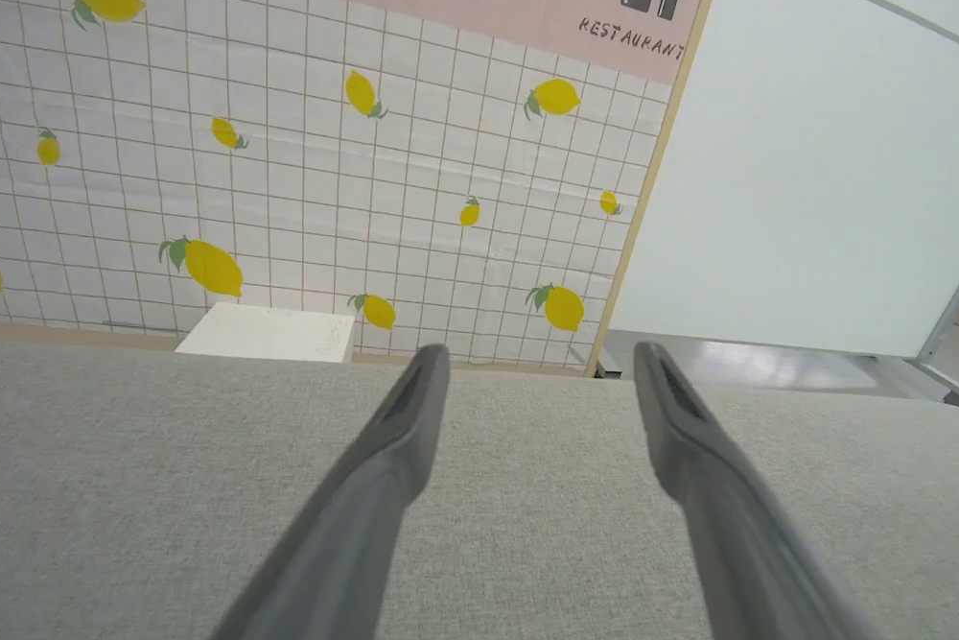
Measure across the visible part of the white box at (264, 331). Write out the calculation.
True size: about 22.3 cm
Opposite edges: (194, 327), (350, 338)
Size in pixels = sqrt((350 - 194)^2 + (338 - 327)^2) = 156 px
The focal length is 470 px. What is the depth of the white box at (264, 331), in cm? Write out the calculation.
Distance = focal length * true size / size in pixels = 470 * 22.3 / 156 = 67.2 cm
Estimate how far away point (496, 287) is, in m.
0.829
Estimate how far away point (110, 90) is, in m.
0.595
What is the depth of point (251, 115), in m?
0.641
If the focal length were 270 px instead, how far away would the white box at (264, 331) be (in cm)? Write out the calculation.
Distance = focal length * true size / size in pixels = 270 * 22.3 / 156 = 38.6 cm
